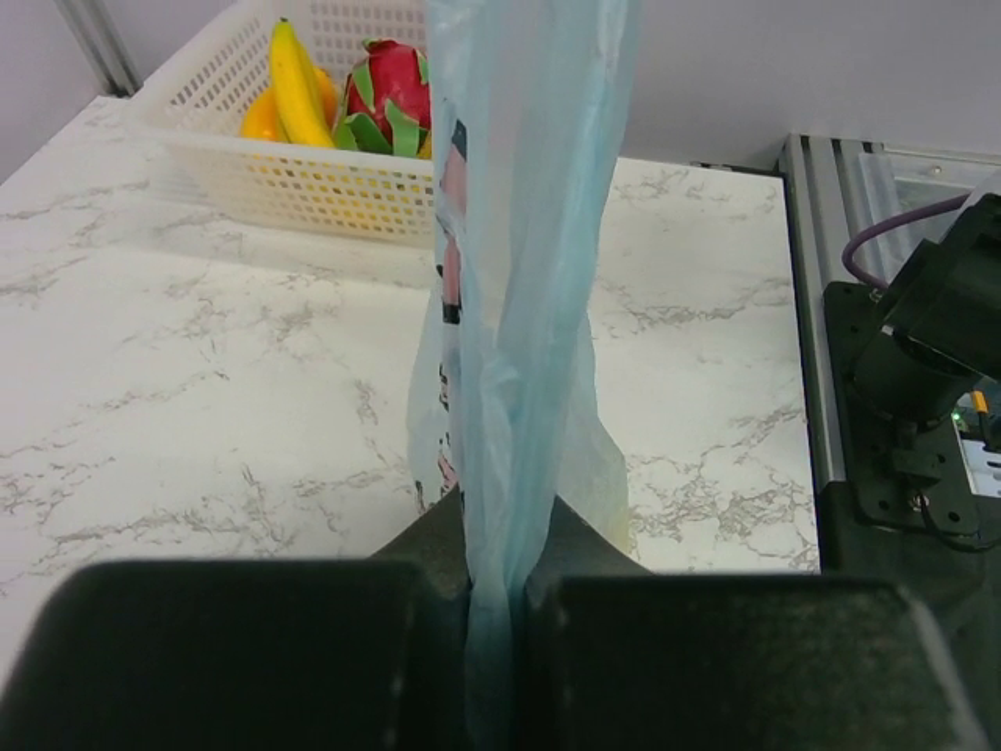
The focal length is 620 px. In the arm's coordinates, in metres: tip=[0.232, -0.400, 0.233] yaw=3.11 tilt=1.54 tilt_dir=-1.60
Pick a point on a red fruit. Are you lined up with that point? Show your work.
Red fruit: at (398, 66)
Going straight down, the gripper lands at: (502, 454)
Offset right in the picture ≈ -0.091 m
Offset up in the picture ≈ 0.421 m
Picture right, in the arm's axes = (cos(yaw), sin(yaw)) = (cos(3.11), sin(3.11)) = (-1.000, 0.032)
Picture up, in the arm's axes = (-sin(yaw), cos(yaw)) = (-0.032, -1.000)
Move = offset right × picture right + offset up × picture up = -0.091 × (-1.000, 0.032) + 0.421 × (-0.032, -1.000) = (0.078, -0.424) m
Goal = tip + move = (0.232, -0.400) + (0.078, -0.424) = (0.310, -0.824) m
Distance to move = √(0.078² + (-0.424)²) = 0.431 m
Lined up (within 0.02 m)? 0.431 ≥ 0.02, so no
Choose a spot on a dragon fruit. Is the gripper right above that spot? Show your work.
Dragon fruit: at (383, 118)
Going straight down, the gripper lands at: (502, 454)
Offset right in the picture ≈ -0.101 m
Offset up in the picture ≈ 0.376 m
Picture right, in the arm's axes = (cos(yaw), sin(yaw)) = (cos(3.11), sin(3.11)) = (-1.000, 0.032)
Picture up, in the arm's axes = (-sin(yaw), cos(yaw)) = (-0.032, -1.000)
Move = offset right × picture right + offset up × picture up = -0.101 × (-1.000, 0.032) + 0.376 × (-0.032, -1.000) = (0.089, -0.379) m
Goal = tip + move = (0.232, -0.400) + (0.089, -0.379) = (0.321, -0.779) m
Distance to move = √(0.089² + (-0.379)²) = 0.389 m
Lined up (within 0.02 m)? 0.389 ≥ 0.02, so no
